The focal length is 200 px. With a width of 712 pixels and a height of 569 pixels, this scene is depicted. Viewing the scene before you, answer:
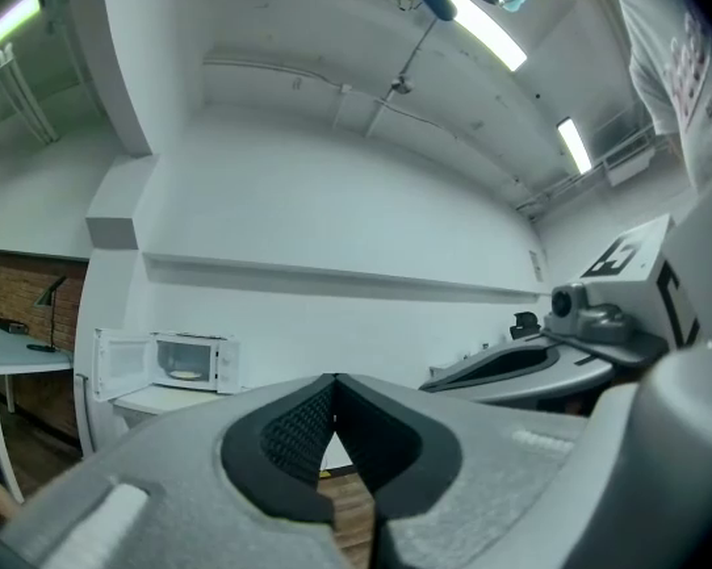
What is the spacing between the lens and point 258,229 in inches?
46.27

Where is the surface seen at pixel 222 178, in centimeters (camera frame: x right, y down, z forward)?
(-95.4, -77.3, 114.3)

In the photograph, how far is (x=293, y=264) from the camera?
1220mm

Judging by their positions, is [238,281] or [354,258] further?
[354,258]

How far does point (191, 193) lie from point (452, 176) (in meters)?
2.91

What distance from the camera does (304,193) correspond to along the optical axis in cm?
138.1

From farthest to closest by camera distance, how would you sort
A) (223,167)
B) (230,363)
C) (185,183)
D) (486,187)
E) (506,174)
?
(486,187) → (506,174) → (223,167) → (185,183) → (230,363)

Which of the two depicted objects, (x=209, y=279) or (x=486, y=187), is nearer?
(x=209, y=279)

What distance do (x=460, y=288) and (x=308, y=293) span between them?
1.55m

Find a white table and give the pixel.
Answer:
(153,400)

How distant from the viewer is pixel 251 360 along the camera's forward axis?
1.12 meters

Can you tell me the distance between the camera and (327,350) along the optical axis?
133.3 cm

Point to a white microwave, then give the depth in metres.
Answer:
(188, 363), 0.882 metres

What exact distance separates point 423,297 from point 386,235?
66.4 cm

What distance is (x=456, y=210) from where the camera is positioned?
215.8cm

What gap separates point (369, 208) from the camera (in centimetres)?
160.3

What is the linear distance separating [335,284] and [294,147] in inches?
48.91

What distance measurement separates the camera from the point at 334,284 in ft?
4.82

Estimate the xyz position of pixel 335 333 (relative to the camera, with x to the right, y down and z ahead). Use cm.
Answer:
(-14.3, 34.8, 138.5)
